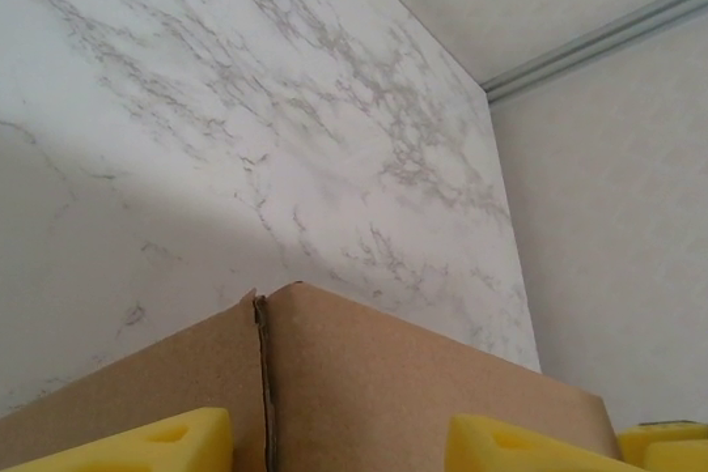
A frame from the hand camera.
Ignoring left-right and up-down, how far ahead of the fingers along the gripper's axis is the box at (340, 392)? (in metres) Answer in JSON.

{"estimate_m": 0.012}

